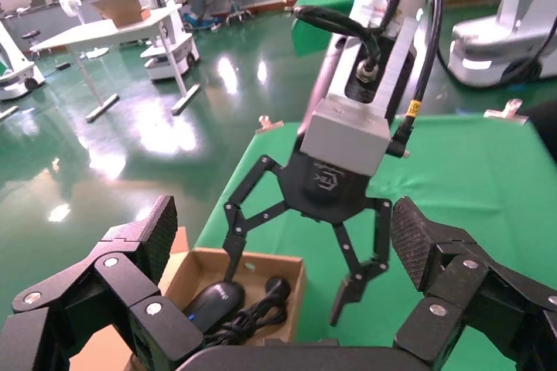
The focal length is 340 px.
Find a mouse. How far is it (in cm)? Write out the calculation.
Location: (218, 301)
Endpoints: (203, 289), (229, 318)
Size in the image = sqrt((229 - 203)^2 + (318 - 289)^2) = 39 px
Physical size ≈ 5.8 cm
Distance = focal length * physical size / size in the image = 340 * 5.8 / 39 = 50.6 cm
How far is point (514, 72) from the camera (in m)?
1.955
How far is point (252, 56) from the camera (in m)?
3.527
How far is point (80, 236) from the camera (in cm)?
188.9
